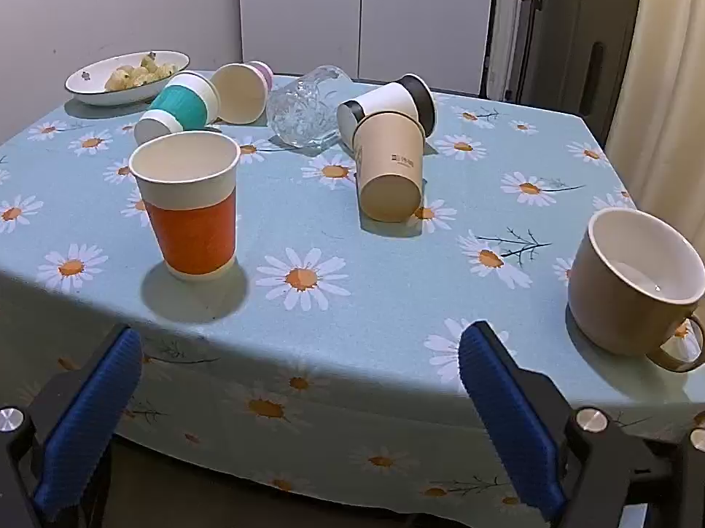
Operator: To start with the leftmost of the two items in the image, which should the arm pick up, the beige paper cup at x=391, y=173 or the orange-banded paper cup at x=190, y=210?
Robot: the orange-banded paper cup
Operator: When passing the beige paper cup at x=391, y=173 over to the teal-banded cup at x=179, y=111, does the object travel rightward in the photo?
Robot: no
